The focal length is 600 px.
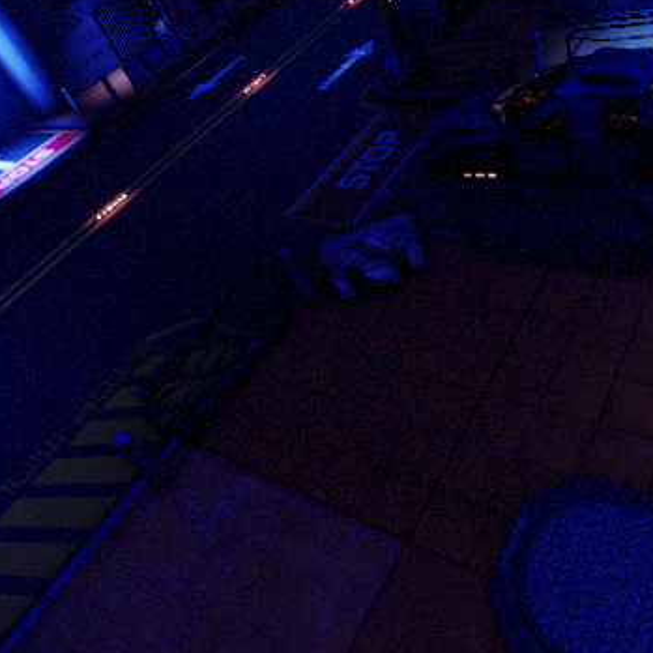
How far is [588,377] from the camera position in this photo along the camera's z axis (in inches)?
276

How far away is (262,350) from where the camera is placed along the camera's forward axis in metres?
9.48

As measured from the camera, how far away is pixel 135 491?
8510 mm

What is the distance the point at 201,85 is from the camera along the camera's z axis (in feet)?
67.8

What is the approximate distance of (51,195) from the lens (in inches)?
717

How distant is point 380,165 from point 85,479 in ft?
26.7

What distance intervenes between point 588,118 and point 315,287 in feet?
16.4

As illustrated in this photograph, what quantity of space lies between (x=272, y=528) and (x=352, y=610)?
1.47 meters

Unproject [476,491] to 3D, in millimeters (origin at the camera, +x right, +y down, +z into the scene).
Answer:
(1683, 1813, 6587)

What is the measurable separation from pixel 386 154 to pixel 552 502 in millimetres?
8840

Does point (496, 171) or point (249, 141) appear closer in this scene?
point (496, 171)

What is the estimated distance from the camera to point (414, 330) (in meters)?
8.63

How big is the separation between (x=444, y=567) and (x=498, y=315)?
3558 millimetres

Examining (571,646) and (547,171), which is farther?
(547,171)

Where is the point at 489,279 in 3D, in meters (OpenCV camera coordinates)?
(2.46, -0.71, 8.77)

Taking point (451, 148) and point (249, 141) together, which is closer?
point (451, 148)

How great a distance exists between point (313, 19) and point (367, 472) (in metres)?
19.3

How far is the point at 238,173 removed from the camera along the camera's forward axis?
48.6 ft

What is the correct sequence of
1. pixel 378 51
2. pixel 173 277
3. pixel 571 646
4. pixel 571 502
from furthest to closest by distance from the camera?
1. pixel 378 51
2. pixel 173 277
3. pixel 571 502
4. pixel 571 646

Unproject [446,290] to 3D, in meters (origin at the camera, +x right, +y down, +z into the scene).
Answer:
(1.85, -0.55, 8.95)

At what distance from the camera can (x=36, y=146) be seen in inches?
873

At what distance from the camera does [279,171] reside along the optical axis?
1409cm

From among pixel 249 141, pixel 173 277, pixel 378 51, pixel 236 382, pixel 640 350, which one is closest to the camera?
pixel 640 350
